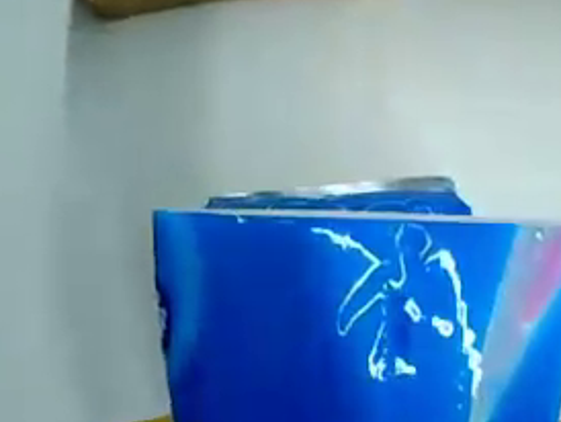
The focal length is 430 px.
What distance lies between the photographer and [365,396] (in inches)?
2.59

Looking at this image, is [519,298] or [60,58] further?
[60,58]

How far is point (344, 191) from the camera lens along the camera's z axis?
0.653 ft

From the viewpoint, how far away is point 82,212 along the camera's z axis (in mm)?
207

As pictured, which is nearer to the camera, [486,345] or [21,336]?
[486,345]

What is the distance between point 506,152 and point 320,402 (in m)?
0.180

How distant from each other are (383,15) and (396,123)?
0.195 ft

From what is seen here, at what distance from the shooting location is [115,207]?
0.206 metres

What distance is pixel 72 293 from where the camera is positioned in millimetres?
206

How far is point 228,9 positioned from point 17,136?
0.446ft

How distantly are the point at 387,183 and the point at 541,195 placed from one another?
0.277 feet

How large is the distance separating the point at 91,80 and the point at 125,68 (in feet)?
0.069

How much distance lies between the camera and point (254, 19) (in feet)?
0.672

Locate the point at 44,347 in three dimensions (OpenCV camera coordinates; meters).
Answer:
(-0.134, 0.072, 0.206)

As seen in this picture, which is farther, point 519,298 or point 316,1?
point 316,1

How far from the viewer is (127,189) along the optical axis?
206mm

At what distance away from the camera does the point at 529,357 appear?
66 millimetres

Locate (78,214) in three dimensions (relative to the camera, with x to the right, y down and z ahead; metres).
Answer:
(-0.105, 0.001, 0.207)

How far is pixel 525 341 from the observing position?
66mm

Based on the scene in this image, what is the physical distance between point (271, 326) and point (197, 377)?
0.061 ft

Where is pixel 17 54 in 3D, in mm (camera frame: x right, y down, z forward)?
(-161, -94, 213)
